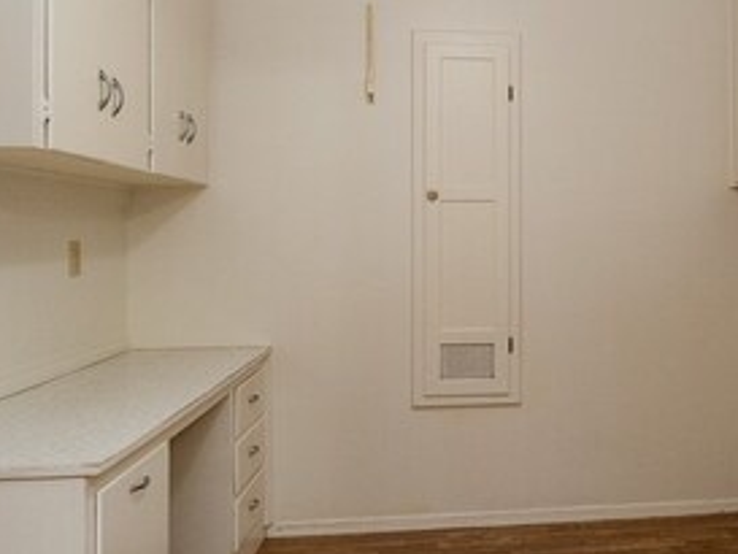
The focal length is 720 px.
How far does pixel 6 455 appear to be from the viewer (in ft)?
5.51

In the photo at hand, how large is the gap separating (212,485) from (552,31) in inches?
85.3

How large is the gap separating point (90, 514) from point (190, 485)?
1.05 m

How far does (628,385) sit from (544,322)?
456 millimetres

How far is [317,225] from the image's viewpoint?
307 cm

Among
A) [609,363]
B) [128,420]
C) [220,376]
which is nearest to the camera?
[128,420]

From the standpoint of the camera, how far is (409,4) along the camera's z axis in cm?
295

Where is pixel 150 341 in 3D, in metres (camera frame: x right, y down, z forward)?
(-0.82, 0.24, 3.16)

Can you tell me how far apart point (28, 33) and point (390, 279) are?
1625 millimetres

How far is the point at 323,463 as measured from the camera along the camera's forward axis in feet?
10.2

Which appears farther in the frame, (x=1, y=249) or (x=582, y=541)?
(x=582, y=541)

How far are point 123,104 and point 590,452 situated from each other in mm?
2188

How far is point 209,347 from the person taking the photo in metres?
3.12

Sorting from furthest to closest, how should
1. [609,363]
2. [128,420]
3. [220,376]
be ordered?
[609,363]
[220,376]
[128,420]

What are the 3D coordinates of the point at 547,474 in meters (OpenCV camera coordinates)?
(0.77, 0.83, 3.00)

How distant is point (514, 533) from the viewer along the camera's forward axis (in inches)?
116

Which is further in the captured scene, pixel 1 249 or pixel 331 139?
pixel 331 139

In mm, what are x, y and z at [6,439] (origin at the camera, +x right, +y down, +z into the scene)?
(-754, 343, 1812)

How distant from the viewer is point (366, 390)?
3.08m

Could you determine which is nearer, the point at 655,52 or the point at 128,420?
the point at 128,420

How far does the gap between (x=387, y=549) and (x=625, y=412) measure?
1110mm

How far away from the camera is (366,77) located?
9.77 feet

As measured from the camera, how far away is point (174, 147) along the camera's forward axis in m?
2.63
